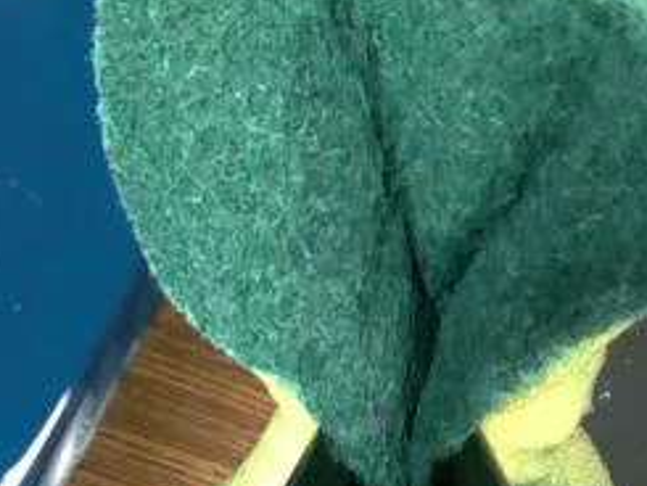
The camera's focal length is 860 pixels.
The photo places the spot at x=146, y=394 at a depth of 0.213 meters.
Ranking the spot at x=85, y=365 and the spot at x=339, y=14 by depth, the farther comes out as the spot at x=85, y=365.
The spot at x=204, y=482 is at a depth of 0.219 meters.
